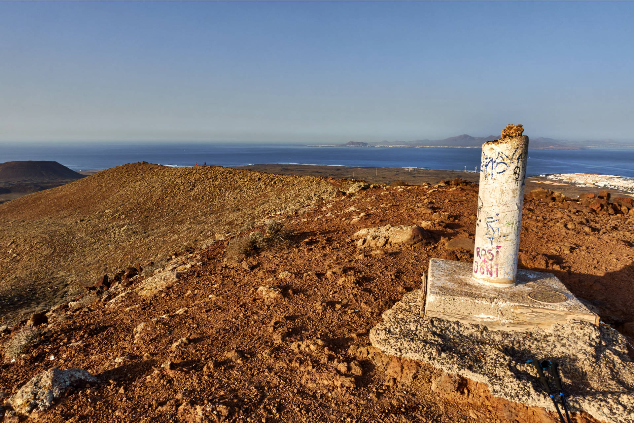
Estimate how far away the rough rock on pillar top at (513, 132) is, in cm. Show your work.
Edge pixels: (501, 132), (523, 128)
Physical size ≈ 27.5 cm
Size in pixels = √((523 − 501)² + (132 − 128)²) = 22 px
Focal length ≈ 340 px
Depth = focal length × physical size ÷ size in pixels = 340 × 27.5 ÷ 22 = 425.0 cm
